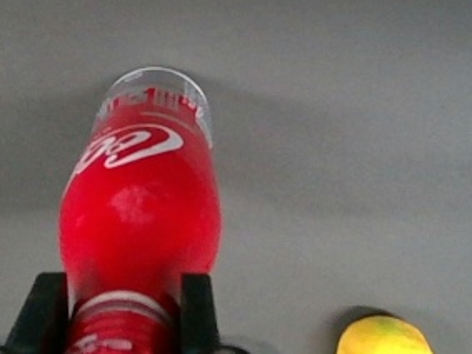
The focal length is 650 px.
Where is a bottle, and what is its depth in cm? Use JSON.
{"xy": [137, 206], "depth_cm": 16.9}
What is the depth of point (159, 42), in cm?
29.3
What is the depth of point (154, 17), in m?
0.290
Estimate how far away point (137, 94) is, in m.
0.256
